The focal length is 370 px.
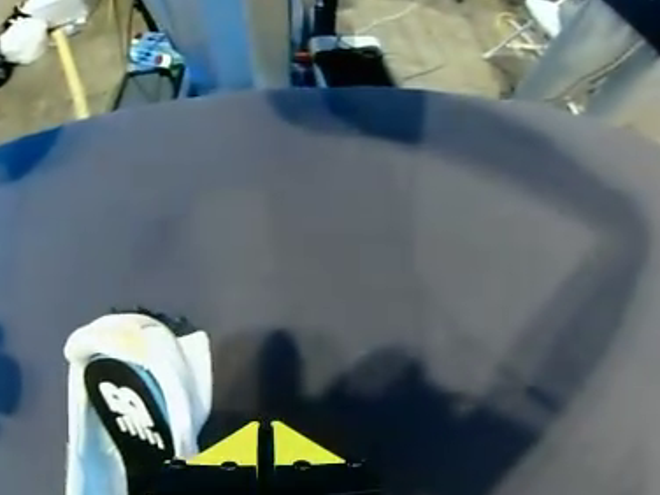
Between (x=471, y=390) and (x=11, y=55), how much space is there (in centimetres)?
242.9

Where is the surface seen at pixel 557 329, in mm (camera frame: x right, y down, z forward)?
(238, 75, 325)

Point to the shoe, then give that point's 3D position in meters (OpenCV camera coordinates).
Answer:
[125, 422], at (-0.136, 0.118, 0.204)

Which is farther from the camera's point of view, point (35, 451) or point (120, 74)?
point (120, 74)

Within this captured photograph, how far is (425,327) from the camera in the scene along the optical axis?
12.33 inches

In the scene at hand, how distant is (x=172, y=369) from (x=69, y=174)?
281 millimetres

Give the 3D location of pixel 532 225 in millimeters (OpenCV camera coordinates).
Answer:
(220, -28, 358)

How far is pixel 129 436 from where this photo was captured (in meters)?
0.21

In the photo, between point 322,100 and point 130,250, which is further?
point 322,100

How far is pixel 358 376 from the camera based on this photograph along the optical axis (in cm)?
29.5

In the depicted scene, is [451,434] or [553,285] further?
[553,285]

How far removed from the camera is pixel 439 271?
1.086ft

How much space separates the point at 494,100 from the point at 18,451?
0.67 m

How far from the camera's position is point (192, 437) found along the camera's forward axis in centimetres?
19.9

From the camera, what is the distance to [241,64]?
66.7 centimetres

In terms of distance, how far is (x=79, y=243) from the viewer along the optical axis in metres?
0.31

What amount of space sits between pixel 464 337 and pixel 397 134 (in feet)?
0.70

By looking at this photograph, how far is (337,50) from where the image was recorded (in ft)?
3.19
